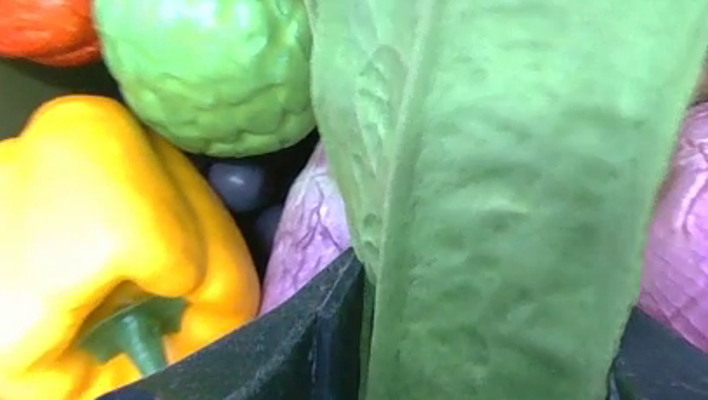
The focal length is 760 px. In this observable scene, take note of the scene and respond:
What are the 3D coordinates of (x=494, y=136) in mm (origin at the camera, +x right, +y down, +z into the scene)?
(16, -7, 83)

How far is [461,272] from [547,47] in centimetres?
2.7

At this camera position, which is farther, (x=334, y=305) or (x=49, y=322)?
(x=49, y=322)

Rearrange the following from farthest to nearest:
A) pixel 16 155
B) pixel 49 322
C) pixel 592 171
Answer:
pixel 16 155 → pixel 49 322 → pixel 592 171

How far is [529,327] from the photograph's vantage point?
0.09 m

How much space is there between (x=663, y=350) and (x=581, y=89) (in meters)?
0.03

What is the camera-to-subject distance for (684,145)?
6.87 inches

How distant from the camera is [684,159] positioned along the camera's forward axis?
0.17 metres

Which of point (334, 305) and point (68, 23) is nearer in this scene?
point (334, 305)

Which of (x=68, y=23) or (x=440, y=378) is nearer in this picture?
(x=440, y=378)

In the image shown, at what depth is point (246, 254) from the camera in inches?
8.93

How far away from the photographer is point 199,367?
0.09 meters

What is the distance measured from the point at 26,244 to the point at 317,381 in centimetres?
13.0

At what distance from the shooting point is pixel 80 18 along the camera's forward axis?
23.8 centimetres

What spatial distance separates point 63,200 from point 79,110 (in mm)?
33

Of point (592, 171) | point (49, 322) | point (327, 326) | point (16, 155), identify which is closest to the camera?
point (592, 171)

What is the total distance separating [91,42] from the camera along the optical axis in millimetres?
249

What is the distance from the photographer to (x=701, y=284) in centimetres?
16.2

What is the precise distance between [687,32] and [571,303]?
33 millimetres

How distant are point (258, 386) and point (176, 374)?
0.01 metres

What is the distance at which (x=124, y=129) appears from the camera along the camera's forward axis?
0.22 m

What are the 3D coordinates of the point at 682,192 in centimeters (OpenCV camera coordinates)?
(7.8, -0.2, 16.8)

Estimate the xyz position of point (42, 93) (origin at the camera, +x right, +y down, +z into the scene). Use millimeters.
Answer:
(-104, -37, 281)
